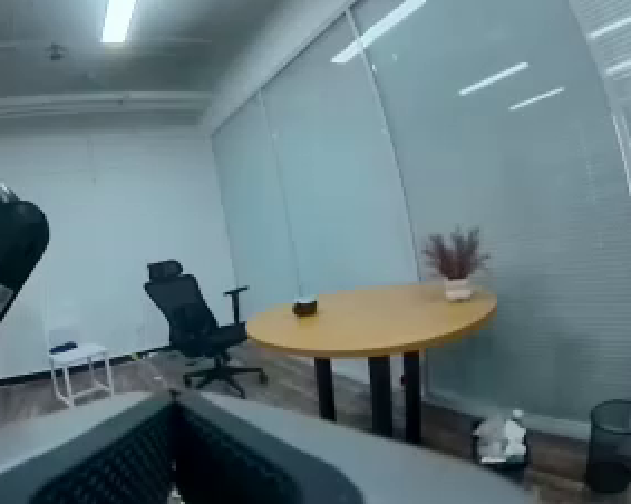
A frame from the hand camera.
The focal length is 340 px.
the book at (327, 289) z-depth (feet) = book not found
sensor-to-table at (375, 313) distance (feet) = 4.4
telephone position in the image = no telephone in this image
